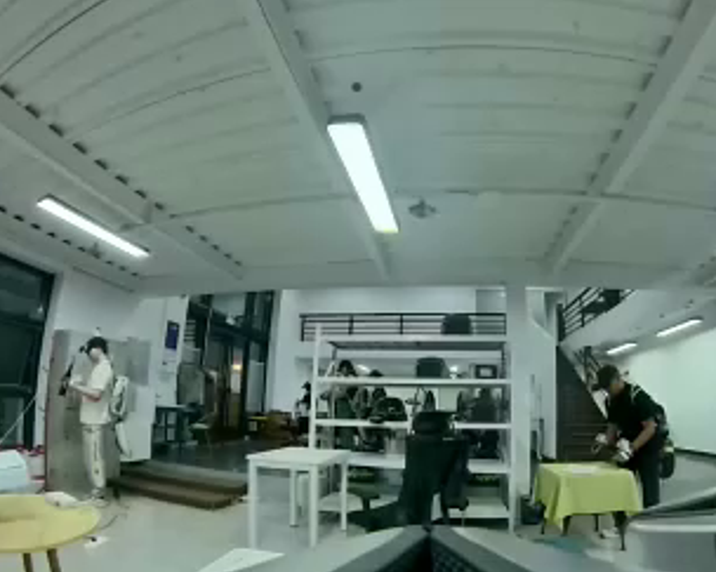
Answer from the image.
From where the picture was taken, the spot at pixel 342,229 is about 3.63 m away.
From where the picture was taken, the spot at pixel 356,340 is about 3.53 m away.
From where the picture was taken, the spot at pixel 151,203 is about 3.24 m away.
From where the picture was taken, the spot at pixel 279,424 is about 5.05 m away.
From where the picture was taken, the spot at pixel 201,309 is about 5.51 m away.
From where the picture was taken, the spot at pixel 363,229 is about 3.22 m away.
